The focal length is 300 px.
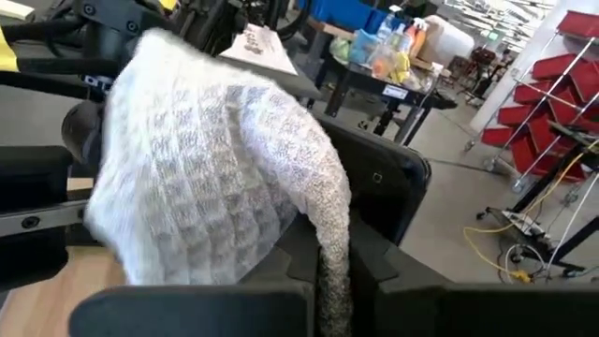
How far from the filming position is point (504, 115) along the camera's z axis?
3436mm

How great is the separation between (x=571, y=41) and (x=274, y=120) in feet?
13.542

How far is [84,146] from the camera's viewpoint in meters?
0.165

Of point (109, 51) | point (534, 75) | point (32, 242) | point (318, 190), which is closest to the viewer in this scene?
point (318, 190)

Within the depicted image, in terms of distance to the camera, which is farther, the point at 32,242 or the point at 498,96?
the point at 498,96

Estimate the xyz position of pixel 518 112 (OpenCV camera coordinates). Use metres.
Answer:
(2.436, -0.614, 3.286)

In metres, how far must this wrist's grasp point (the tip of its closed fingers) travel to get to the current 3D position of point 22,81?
0.231

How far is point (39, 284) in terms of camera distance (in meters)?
0.341

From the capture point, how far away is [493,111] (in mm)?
3593

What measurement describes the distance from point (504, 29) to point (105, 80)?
15.739 feet

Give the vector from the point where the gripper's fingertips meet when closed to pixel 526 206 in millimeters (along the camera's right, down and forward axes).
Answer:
(2026, 314, 2547)

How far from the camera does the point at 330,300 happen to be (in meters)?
0.075

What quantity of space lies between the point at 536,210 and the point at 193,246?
3.357m

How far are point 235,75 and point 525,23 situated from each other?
188.97 inches

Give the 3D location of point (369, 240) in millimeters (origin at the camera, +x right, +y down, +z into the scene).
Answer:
(18, 18, 76)

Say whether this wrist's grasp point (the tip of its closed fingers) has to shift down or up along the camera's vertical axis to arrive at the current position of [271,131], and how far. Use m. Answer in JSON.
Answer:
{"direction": "up", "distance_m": 0.030}

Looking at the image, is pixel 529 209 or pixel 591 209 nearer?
pixel 591 209

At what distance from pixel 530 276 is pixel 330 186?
2.811m

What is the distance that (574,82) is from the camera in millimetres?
2828

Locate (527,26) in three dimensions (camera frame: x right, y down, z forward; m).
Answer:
(2.774, -1.708, 3.603)

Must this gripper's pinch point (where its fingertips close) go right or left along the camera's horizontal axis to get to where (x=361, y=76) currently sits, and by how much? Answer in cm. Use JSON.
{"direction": "right", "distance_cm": 37.3}

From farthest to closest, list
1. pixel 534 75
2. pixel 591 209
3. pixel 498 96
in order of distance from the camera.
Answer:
pixel 498 96, pixel 534 75, pixel 591 209

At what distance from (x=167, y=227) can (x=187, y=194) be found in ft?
0.045

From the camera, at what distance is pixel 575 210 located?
89.89 inches

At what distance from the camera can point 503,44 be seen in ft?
12.505

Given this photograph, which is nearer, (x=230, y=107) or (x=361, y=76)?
(x=230, y=107)

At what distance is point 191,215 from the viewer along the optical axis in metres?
0.101
